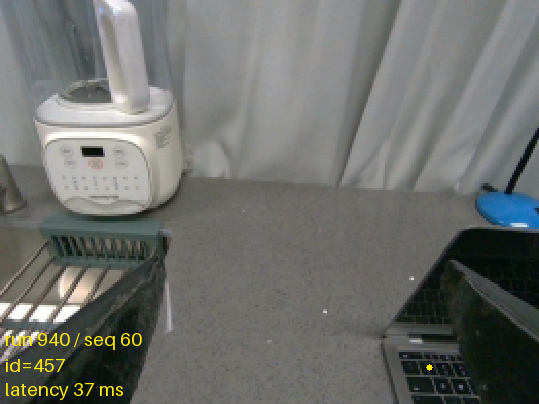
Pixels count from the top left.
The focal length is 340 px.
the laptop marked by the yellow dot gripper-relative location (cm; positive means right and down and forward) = 17, 27, 15
